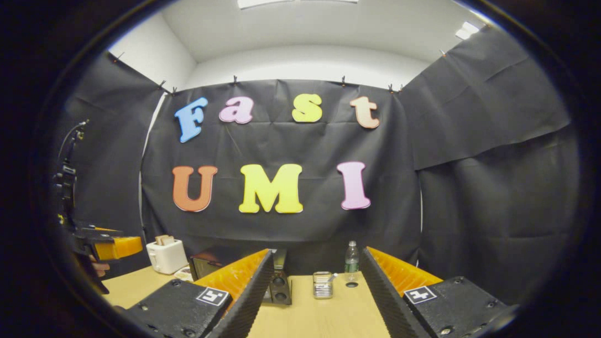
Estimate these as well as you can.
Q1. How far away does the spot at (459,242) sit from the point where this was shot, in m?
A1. 0.534 m

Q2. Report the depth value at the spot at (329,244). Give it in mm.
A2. 847 mm

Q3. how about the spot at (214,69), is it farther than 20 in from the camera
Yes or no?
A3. yes

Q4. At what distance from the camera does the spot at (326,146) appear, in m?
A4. 1.038 m

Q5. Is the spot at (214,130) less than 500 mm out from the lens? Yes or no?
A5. no

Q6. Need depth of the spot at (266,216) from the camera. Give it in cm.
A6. 90.7 cm

